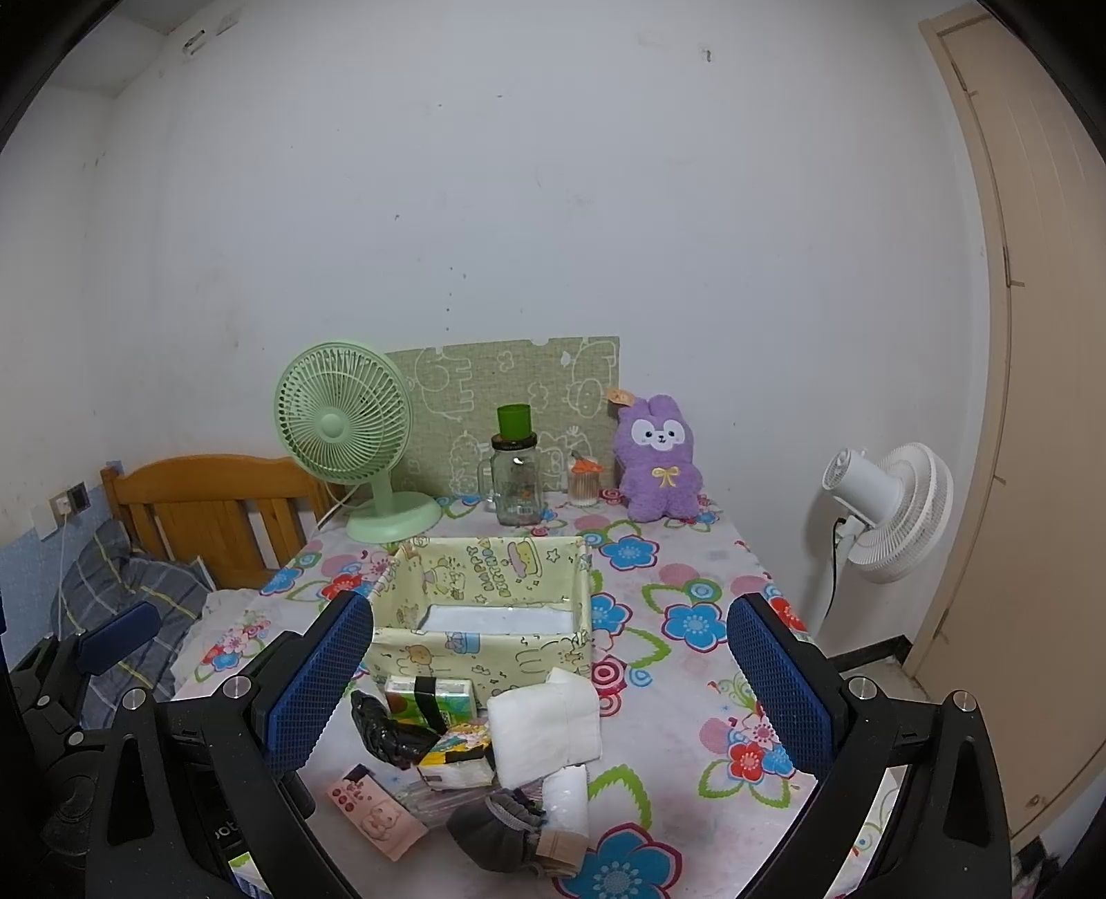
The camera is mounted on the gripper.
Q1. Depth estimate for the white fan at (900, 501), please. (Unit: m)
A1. 0.597

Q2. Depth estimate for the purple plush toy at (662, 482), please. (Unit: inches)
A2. 25.8

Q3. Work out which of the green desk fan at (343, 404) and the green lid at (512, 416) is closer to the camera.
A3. green desk fan

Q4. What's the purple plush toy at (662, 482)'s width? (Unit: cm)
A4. 12.0

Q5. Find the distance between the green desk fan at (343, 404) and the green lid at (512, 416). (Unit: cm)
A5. 25.0

